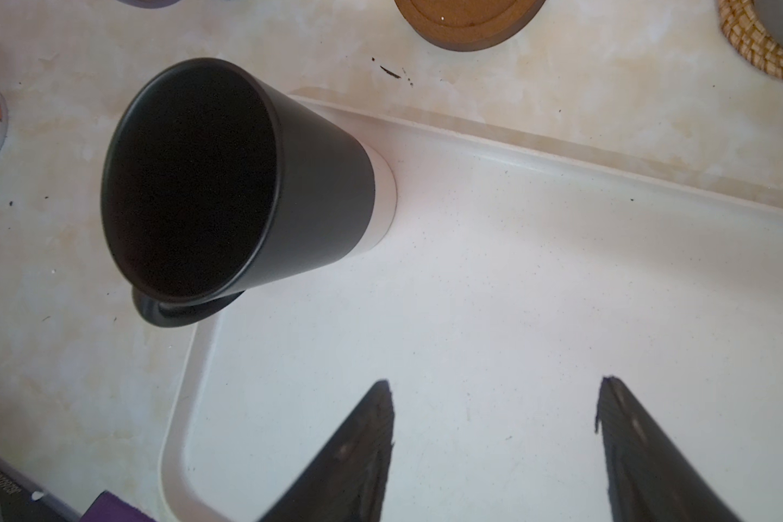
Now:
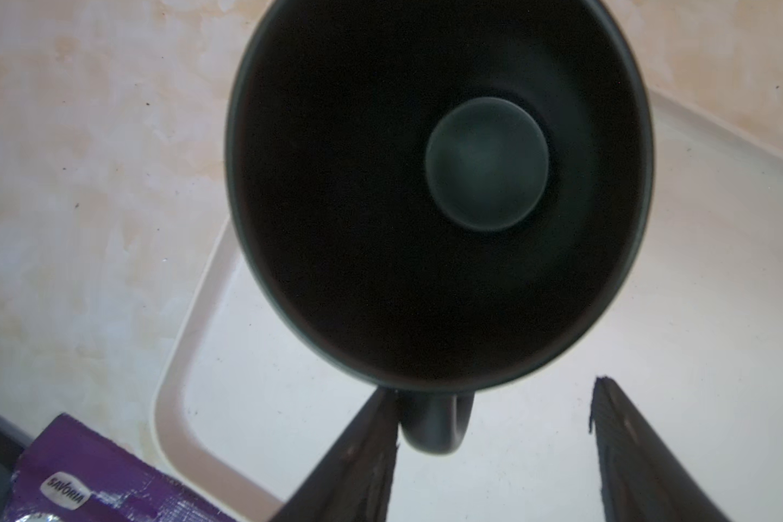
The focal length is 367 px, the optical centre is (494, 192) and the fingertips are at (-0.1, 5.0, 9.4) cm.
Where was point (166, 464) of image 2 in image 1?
out of view
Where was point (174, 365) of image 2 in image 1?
[173, 429]
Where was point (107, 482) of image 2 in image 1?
out of view
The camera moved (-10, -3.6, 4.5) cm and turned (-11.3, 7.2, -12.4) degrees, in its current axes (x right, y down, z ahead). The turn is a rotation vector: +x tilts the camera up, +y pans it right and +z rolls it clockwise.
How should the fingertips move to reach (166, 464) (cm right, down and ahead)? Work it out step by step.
Same point in image 1: out of view, so can't triangulate
Estimated depth: about 18.9 cm
Right of the camera: about -16.9 cm
Down from the camera: about 13.2 cm
From the fingertips = (right, down, depth) - fingertips = (-16.9, 13.2, 18.9) - (-0.1, 5.0, 9.4) = (-16.8, 8.2, 9.5) cm
Is that point where the fingertips would close? no
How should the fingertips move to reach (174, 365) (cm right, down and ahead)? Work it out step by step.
Same point in image 1: (173, 429)
Lens distortion: small
With the camera's turn undone = (173, 429) rotated by (11.3, -7.2, 12.4) degrees = (77, 282)
Disparity in x = 77 - 174 = -97 px
Pixels from centre = 77 - 494 = -417 px
Depth = (focal length * move right - pixels from centre * move ahead) / disparity = (367 * (-10) - (-417) * 4.5) / (-97) = (-3670 - (-1876.5)) / (-97) = -1793.5 / (-97) = 18.5 cm
Right of the camera: about -16.2 cm
Down from the camera: about 8.2 cm
From the fingertips = (right, down, depth) - fingertips = (-16.2, 8.2, 18.5) - (-0.1, 5.0, 9.4) = (-16.1, 3.2, 9.1) cm
Is that point where the fingertips would close? no
